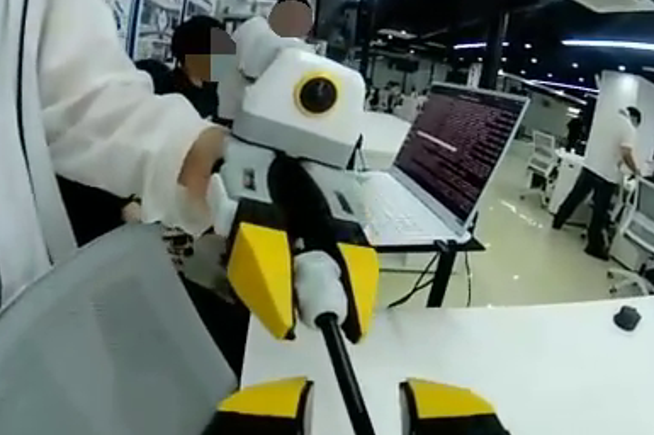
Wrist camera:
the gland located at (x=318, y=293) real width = 1.9 cm
